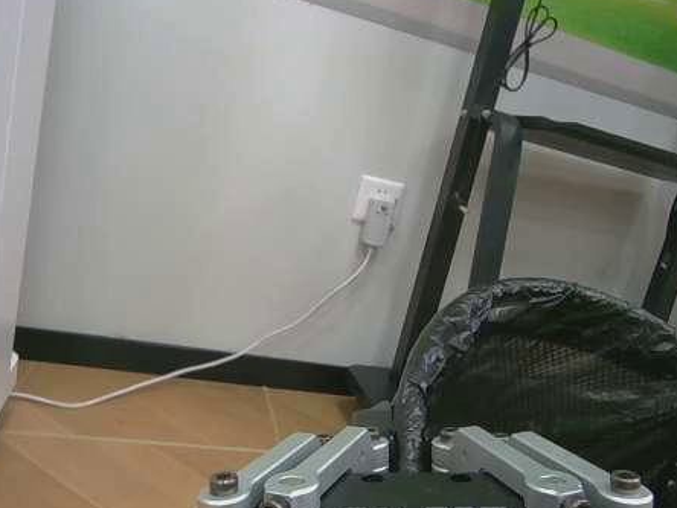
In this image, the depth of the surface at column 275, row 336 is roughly 1.129 m.
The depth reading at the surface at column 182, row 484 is 0.797 m.
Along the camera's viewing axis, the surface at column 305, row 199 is 1.081 m out.
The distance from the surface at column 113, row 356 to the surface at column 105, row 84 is 0.456 m.
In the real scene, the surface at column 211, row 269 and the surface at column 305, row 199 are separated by 0.209 m, point to point.
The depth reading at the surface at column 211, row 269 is 1.075 m.
